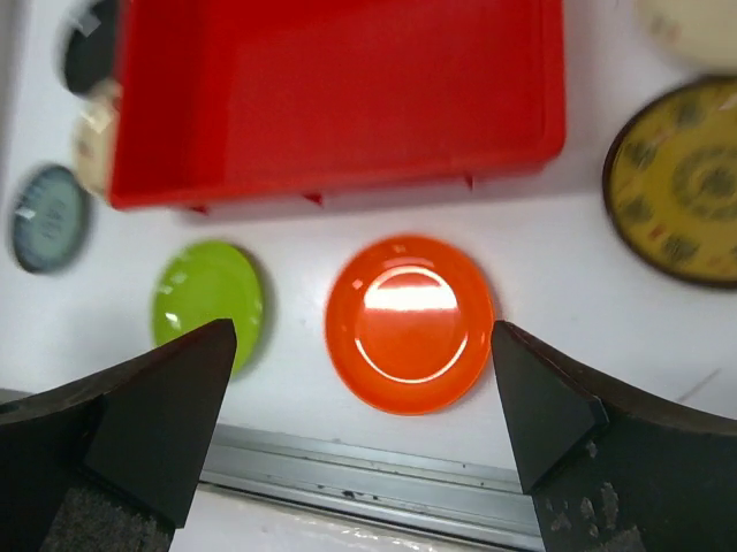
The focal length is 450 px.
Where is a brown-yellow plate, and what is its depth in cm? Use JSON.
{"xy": [671, 161], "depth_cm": 32.6}
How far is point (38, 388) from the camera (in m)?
0.589
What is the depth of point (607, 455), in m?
0.074
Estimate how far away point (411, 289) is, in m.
0.394
